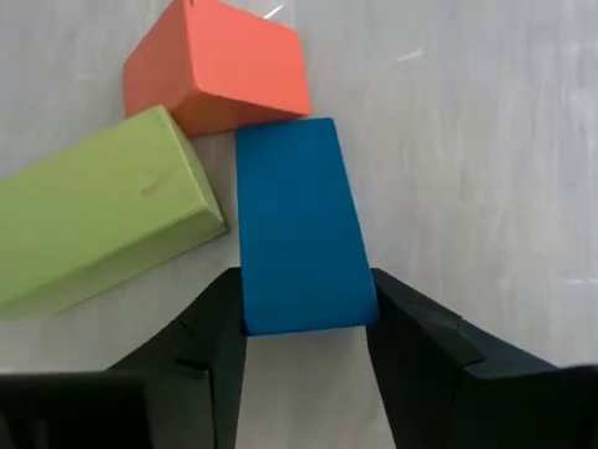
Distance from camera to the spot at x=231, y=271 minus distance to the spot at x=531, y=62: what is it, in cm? -3.1 cm
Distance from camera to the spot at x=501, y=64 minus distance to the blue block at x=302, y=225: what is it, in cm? 2.9 cm
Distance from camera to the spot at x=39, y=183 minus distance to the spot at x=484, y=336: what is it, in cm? 2.1 cm
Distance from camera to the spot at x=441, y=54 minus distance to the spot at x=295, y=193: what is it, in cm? 2.5 cm
